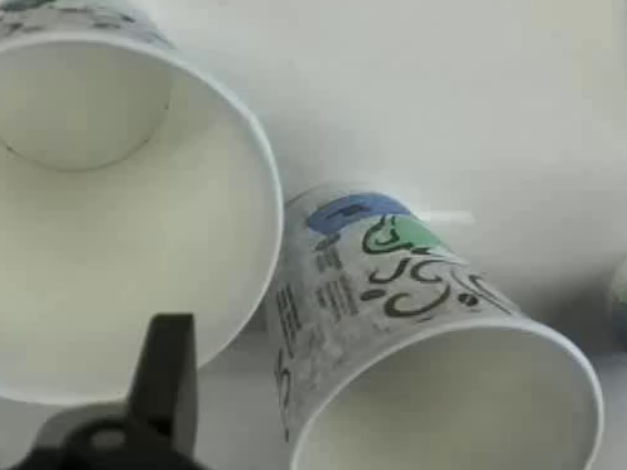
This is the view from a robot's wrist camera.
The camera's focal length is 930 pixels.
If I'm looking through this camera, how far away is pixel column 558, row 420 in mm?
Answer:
268
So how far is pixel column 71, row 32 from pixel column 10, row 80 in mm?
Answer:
103
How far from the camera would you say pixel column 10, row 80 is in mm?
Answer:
281
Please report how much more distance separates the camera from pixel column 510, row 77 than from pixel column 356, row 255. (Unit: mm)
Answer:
49
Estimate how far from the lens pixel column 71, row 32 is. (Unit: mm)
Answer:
188
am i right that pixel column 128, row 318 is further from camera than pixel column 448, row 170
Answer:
nope
